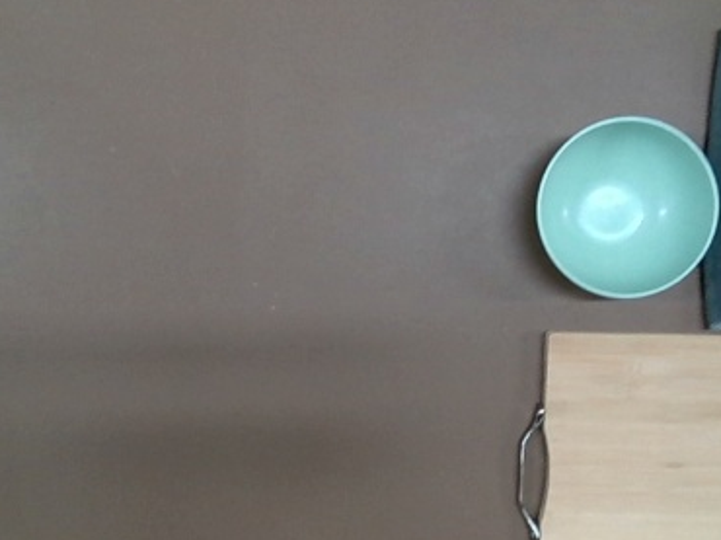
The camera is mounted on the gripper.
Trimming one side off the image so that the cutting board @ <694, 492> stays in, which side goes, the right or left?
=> Left.
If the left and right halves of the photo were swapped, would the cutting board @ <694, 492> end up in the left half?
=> Yes.
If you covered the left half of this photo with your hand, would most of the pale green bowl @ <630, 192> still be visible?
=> Yes.
